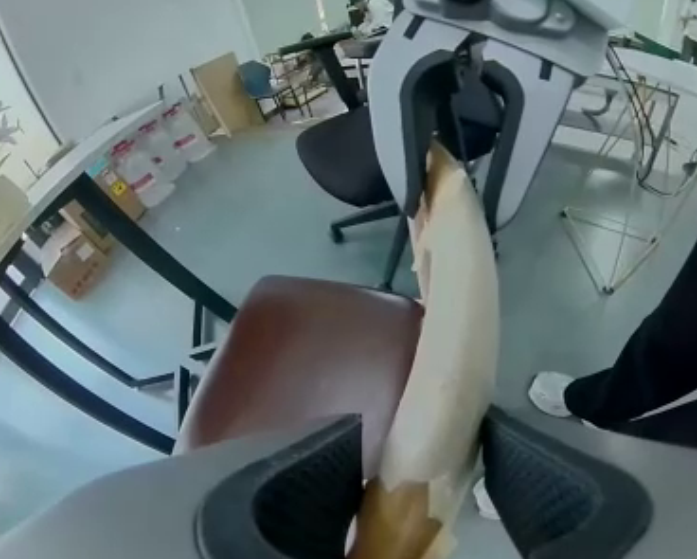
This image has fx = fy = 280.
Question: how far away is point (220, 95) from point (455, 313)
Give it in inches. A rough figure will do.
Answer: The straight-line distance between point (455, 313) and point (220, 95) is 141 in.

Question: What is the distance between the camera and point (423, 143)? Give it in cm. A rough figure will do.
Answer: Along the camera's viewing axis, point (423, 143) is 15 cm out.

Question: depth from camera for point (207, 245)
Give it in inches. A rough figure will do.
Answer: From where the picture was taken, point (207, 245) is about 60 in away.

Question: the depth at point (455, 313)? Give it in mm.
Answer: Point (455, 313) lies at roughly 93 mm from the camera.

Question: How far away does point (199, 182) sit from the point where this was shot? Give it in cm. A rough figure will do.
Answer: From the lens, point (199, 182) is about 215 cm away.

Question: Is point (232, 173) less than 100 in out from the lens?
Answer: yes

